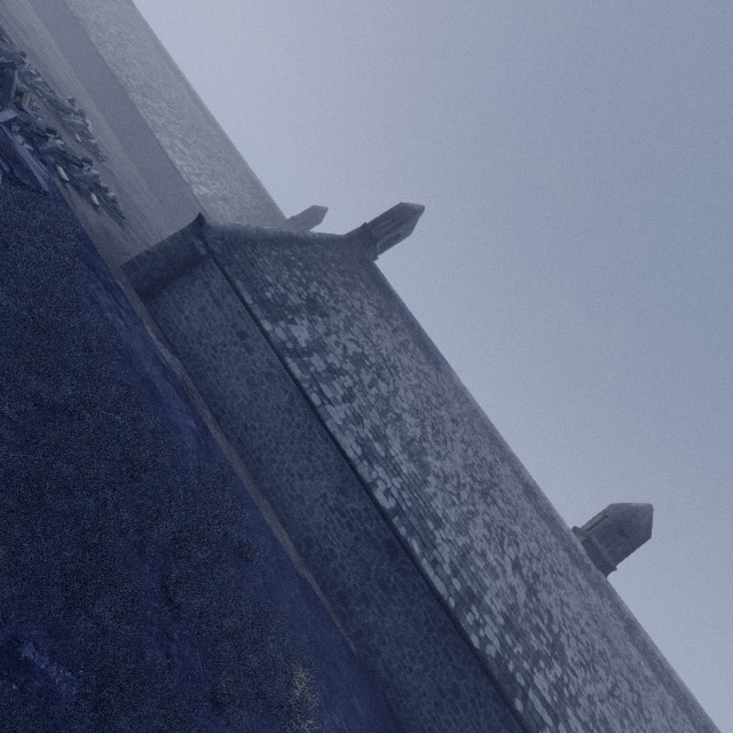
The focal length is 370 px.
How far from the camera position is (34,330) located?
6094 mm

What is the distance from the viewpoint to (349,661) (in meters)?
9.77

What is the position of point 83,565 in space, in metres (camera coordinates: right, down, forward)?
(-3.17, 2.22, 4.09)

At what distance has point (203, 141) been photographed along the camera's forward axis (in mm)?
36219

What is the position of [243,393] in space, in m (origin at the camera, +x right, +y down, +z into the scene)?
(-4.05, 0.89, 12.05)

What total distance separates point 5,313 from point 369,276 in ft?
48.0

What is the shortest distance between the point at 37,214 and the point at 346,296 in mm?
10353

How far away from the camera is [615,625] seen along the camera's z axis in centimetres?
1588

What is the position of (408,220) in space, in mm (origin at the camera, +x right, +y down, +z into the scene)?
(2203, -7695, 19312)

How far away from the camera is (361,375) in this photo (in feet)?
46.0

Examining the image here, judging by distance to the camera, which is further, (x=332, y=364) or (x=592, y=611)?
(x=592, y=611)

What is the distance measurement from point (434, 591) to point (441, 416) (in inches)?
270

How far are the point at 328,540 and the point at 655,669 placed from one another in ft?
54.0

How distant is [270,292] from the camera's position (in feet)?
44.1

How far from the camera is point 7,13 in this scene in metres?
21.9

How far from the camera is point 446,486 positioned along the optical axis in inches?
533

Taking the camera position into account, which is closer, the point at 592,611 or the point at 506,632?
the point at 506,632

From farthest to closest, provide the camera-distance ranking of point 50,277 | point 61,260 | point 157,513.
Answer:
1. point 61,260
2. point 50,277
3. point 157,513

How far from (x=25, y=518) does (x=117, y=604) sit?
4.50 ft

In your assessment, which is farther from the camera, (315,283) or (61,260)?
(315,283)

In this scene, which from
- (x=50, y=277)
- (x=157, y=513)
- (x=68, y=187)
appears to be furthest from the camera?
(x=68, y=187)

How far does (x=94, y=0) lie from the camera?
37.9 m

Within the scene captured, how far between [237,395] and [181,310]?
359 cm
